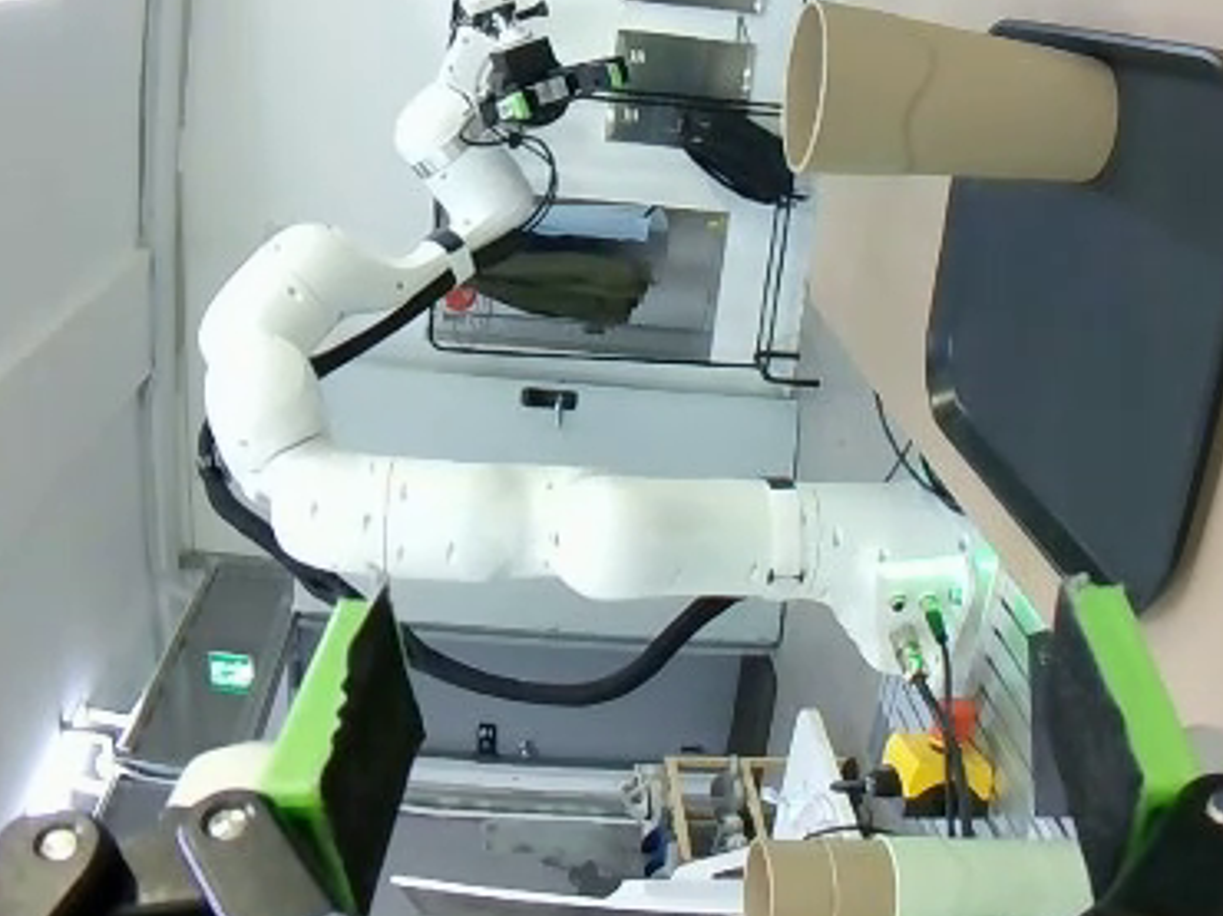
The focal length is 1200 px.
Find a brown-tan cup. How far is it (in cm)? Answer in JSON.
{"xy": [890, 94], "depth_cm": 54.6}
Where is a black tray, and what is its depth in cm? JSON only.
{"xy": [1082, 335], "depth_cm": 60.1}
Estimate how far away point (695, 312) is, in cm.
455.8
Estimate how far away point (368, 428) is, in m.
4.41
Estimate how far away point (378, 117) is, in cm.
425.8
